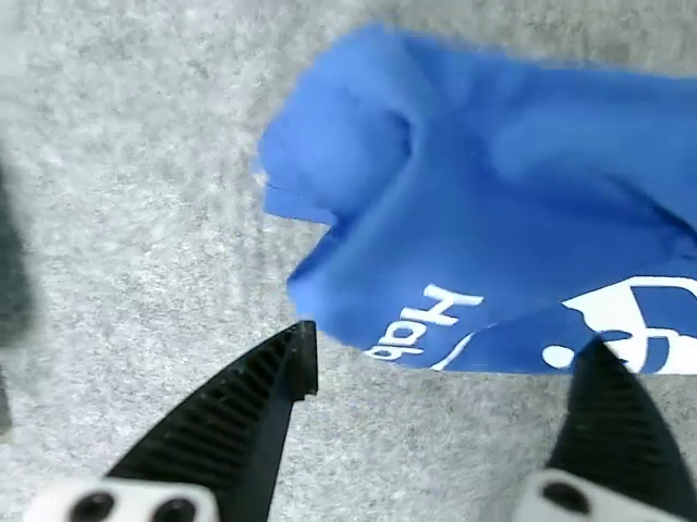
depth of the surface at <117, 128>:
7.0 in
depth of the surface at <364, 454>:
9.3 in
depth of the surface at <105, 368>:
8.6 in
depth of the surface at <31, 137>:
7.0 in
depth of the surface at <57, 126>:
7.0 in
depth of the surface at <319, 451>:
9.3 in
